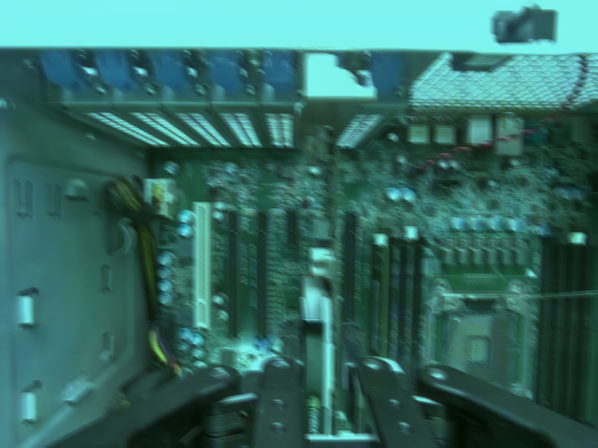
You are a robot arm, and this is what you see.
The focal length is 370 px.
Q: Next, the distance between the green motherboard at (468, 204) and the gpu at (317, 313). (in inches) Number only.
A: 6.9
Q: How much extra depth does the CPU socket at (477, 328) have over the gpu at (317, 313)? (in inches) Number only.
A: 4.9
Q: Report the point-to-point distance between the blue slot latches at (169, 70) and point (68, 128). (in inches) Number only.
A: 2.6
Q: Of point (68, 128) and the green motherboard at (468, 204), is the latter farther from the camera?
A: yes
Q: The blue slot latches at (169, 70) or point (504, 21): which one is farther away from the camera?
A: blue slot latches at (169, 70)
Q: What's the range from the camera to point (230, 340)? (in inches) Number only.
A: 10.3
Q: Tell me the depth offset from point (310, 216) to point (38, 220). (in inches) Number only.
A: -4.4
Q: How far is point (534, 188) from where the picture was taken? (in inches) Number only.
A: 10.3
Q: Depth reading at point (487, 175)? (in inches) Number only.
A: 10.3
